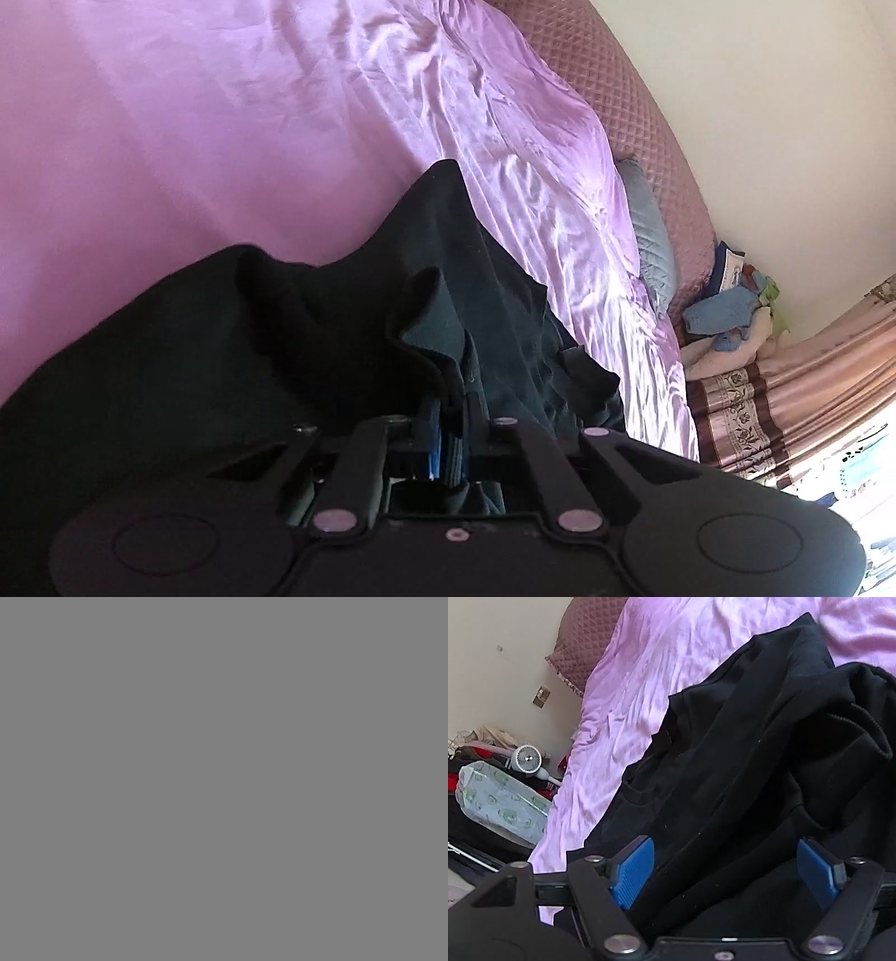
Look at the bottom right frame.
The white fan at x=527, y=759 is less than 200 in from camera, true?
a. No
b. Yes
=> b
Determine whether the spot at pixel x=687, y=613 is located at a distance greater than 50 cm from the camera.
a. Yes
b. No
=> a
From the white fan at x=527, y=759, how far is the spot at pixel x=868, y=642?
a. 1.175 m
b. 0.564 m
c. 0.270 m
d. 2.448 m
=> d
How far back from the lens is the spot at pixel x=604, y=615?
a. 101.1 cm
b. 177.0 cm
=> b
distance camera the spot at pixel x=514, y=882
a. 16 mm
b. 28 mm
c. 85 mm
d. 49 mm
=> c
